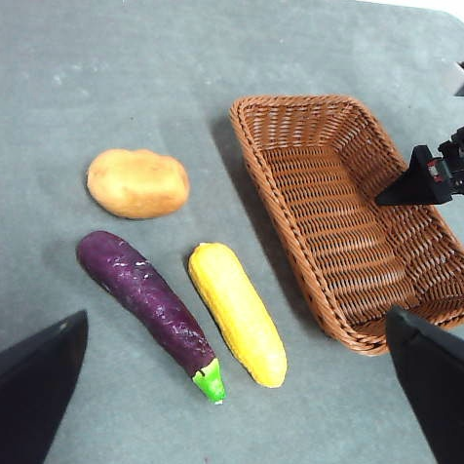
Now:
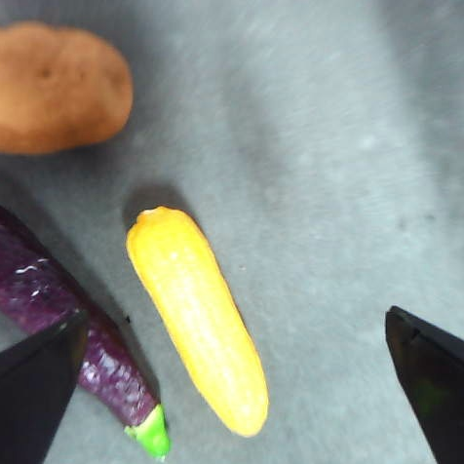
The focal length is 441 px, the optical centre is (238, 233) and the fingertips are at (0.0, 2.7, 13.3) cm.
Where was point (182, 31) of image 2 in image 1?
[208, 167]
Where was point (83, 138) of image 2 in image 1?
[167, 205]
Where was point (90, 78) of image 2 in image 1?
[174, 173]
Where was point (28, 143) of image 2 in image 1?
[140, 204]
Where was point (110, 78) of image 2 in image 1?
[181, 176]
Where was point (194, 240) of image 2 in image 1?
[232, 259]
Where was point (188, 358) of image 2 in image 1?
[230, 334]
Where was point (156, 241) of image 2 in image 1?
[209, 256]
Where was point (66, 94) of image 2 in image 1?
[164, 178]
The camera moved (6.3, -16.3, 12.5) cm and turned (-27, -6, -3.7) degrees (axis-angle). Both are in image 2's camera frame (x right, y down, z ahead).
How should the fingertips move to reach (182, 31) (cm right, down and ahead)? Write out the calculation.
Same point in image 1: (208, 167)
Lens distortion: small
Without the rotation = (208, 167) rotated by (27, 6, 3.7) degrees = (267, -82)
Parallax in y = -82 - 31 = -113 px
Pixels from centre = -82 - 233 = -315 px
Depth = (focal length * move down - pixels from centre * move ahead) / parallax = (441 * (-16.3) - (-315) * 12.5) / (-113) = (-7188.3 - (-3937.5)) / (-113) = -3250.8 / (-113) = 28.8 cm
Right of the camera = (x - centre x) * depth / focal length = (182 - 238) * 28.8 / 441 = -3.7 cm
Down from the camera = (y - centre y) * depth / focal length = (31 - 233) * 28.8 / 441 = -13.2 cm
Offset = (right, down, depth) - fingertips = (-3.7, -13.2, 28.8) - (0.0, 2.7, 13.3) = (-3.7, -15.9, 15.5) cm
Between the fingers? no
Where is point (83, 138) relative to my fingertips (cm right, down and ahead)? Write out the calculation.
Same point in image 1: (167, 205)
Lens distortion: small
Without the rotation = (167, 205) rotated by (27, 6, 3.7) degrees = (217, -30)
Parallax in y = -30 - 138 = -168 px
Pixels from centre = -30 - 233 = -263 px
Depth = (focal length * move down - pixels from centre * move ahead) / parallax = (441 * (-16.3) - (-263) * 12.5) / (-168) = (-7188.3 - (-3287.5)) / (-168) = -3900.8 / (-168) = 23.2 cm
Right of the camera = (x - centre x) * depth / focal length = (83 - 238) * 23.2 / 441 = -8.2 cm
Down from the camera = (y - centre y) * depth / focal length = (138 - 233) * 23.2 / 441 = -5.0 cm
Offset = (right, down, depth) - fingertips = (-8.2, -5.0, 23.2) - (0.0, 2.7, 13.3) = (-8.2, -7.7, 9.9) cm
Between the fingers? no
